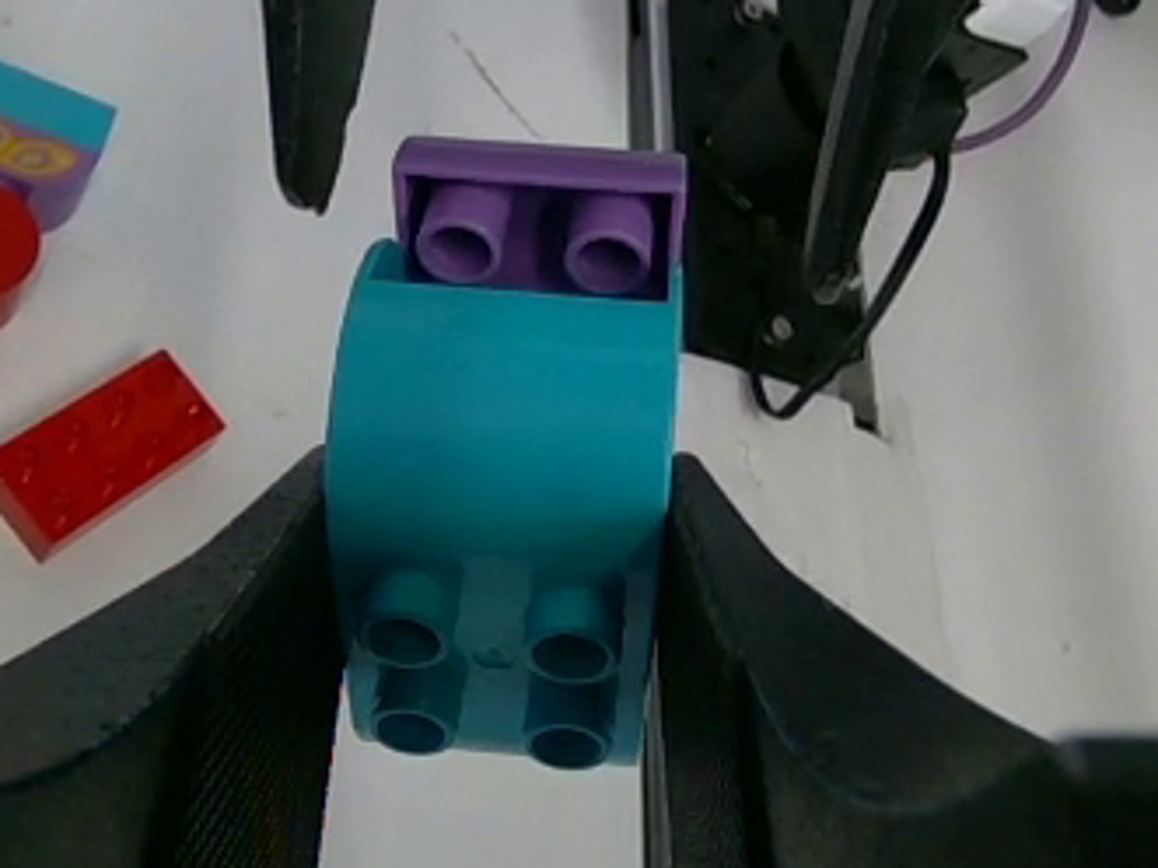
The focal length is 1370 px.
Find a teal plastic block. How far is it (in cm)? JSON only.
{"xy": [502, 428], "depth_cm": 12.5}
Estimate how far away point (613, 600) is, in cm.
13.0
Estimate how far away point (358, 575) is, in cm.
13.0
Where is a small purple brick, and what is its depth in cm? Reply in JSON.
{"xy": [495, 215], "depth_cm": 14.3}
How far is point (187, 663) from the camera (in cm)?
8.7
